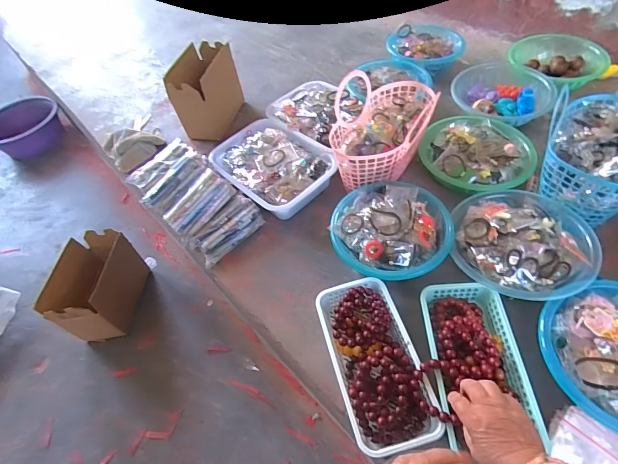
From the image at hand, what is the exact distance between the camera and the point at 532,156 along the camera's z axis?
0.770 metres

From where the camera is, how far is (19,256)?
40.37 inches

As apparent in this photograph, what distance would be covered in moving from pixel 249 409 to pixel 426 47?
1.090m

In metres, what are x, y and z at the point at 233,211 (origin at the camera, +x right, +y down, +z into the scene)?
(-0.163, -0.044, 0.768)

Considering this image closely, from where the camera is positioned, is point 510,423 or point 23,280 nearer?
point 510,423

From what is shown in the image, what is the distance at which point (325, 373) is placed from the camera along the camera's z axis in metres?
0.604

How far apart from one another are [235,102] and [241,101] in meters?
0.037

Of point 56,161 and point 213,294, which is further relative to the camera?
point 56,161

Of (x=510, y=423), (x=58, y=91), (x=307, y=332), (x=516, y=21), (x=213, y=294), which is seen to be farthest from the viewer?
(x=58, y=91)

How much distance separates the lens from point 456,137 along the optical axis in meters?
0.800

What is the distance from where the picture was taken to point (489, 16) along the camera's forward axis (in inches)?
47.41

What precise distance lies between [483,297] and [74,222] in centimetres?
115.6

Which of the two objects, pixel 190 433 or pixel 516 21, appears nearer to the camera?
pixel 190 433

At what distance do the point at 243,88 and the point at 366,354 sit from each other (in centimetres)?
94.1

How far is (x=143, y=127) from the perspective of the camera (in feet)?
3.514

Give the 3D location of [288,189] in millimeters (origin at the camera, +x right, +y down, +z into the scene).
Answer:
(-44, -94, 779)

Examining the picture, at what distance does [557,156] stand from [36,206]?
1.445 m

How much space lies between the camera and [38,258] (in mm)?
1029

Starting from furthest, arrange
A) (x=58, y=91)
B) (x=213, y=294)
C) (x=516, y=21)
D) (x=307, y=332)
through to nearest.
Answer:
1. (x=58, y=91)
2. (x=516, y=21)
3. (x=213, y=294)
4. (x=307, y=332)

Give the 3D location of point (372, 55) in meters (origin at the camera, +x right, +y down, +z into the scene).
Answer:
(0.222, -0.613, 1.231)

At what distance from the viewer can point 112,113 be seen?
3.797 ft

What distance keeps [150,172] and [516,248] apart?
791 millimetres

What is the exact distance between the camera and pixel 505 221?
2.140 ft
